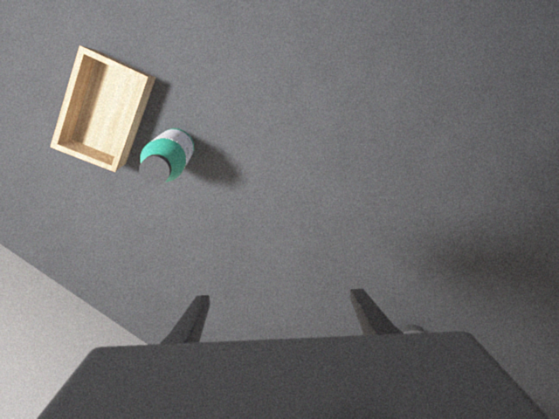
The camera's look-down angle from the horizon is 69 degrees.
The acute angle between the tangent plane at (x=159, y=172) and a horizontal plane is 0 degrees.
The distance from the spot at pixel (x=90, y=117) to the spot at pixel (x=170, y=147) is 164 mm.
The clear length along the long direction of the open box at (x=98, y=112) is 115 mm.
